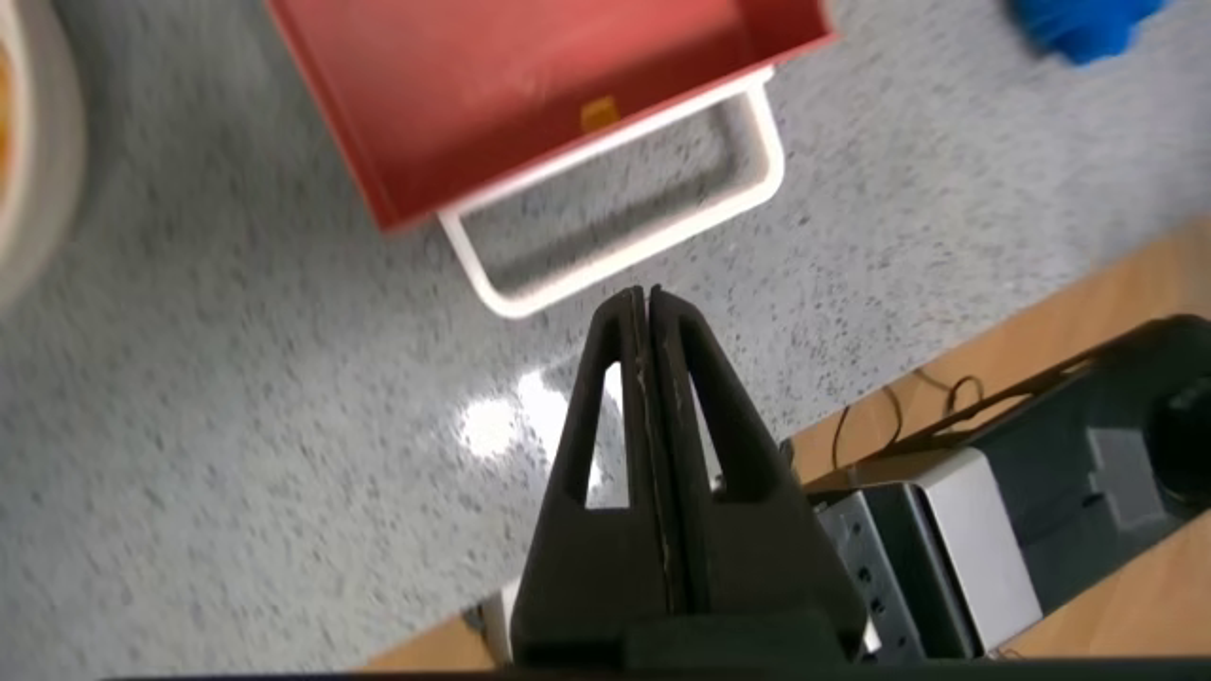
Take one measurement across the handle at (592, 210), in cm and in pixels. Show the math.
Real size ≈ 14.8 cm
Opposite edges: (466, 271), (775, 124)
Size in the image = √((775 − 466)² + (271 − 124)²) = 342 px
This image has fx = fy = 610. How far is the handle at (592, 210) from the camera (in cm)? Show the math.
Distance = focal length × real size / size in the image = 610 × 14.8 / 342 = 26.4 cm
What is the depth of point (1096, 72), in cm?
34.8
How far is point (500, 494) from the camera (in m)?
0.302
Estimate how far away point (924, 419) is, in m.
1.287
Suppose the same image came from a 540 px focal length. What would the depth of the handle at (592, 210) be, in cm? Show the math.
Distance = focal length × real size / size in the image = 540 × 14.8 / 342 = 23.4 cm
